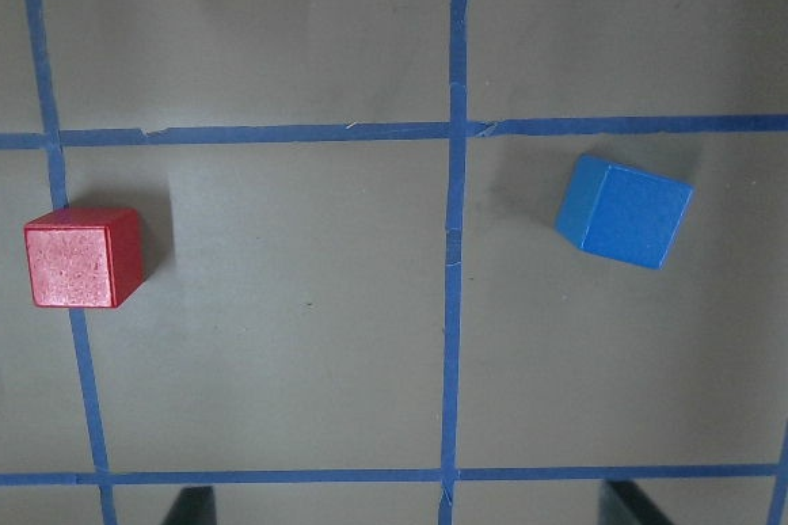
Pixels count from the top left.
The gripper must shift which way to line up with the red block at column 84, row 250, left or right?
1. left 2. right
1
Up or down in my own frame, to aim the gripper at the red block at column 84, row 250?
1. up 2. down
1
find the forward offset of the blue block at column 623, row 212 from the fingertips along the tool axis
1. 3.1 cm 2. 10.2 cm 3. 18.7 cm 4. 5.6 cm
3
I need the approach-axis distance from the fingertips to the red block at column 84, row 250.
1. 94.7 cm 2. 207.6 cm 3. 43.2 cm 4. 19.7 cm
4
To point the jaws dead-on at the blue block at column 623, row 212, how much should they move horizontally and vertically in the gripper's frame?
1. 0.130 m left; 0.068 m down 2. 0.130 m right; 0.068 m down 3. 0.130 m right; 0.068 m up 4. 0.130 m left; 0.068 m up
3
